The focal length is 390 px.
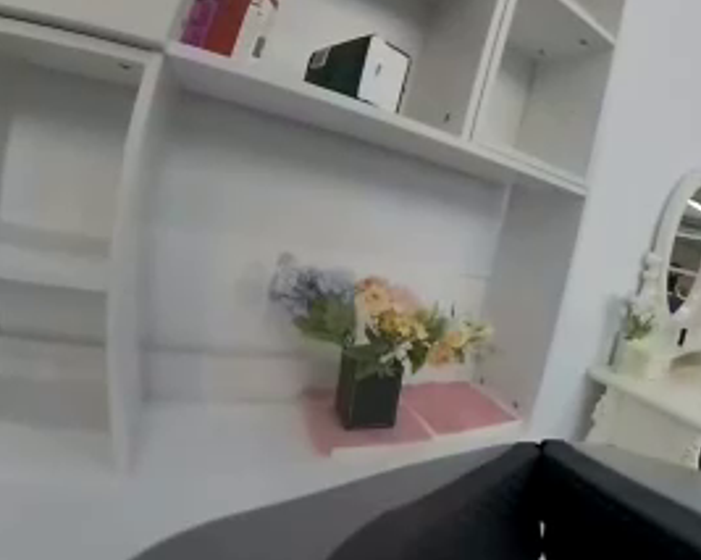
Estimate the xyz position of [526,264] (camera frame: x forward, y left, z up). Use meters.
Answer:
(0.794, -0.368, 0.033)

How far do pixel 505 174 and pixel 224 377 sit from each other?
2.094 ft

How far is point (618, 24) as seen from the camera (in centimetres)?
57.3

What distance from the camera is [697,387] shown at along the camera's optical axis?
38.05 inches

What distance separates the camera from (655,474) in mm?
67

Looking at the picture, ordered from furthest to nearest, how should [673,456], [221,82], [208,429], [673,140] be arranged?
[673,140], [673,456], [208,429], [221,82]

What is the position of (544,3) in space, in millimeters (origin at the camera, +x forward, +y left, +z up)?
(559, -300, 504)

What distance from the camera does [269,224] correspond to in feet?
2.48

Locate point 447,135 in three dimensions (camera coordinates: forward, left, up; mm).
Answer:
(541, -127, 208)

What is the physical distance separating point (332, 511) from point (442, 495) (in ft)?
0.08

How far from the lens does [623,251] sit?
3.546 feet

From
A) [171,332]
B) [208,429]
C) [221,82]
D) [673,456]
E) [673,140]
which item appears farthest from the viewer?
[673,140]

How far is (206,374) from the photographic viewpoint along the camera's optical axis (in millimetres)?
764

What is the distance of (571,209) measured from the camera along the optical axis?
2.234 feet

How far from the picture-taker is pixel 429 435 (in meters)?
0.70

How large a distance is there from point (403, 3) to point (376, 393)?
2.388 feet

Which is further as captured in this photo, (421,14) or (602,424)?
(602,424)

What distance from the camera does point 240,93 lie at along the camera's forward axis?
58.2cm

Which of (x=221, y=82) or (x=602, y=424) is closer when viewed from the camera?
(x=221, y=82)

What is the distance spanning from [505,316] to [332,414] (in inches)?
16.51

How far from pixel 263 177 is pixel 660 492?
2.433ft

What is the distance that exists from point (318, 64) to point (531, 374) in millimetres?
692

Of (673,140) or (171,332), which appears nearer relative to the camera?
(171,332)
